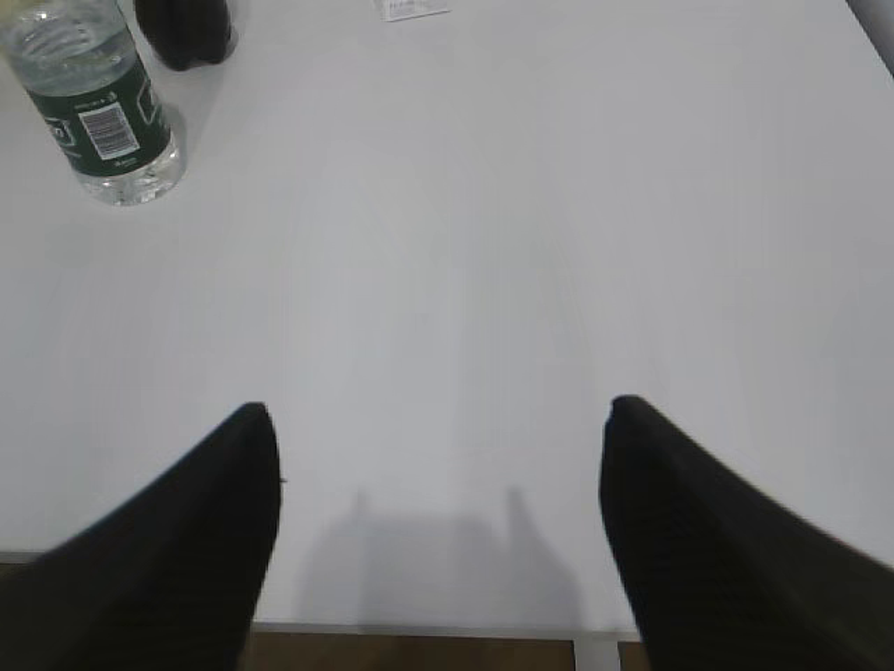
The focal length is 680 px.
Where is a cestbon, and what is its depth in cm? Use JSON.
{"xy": [99, 102], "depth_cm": 32.9}
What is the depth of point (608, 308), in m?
0.336
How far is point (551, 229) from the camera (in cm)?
36.7
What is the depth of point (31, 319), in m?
0.345
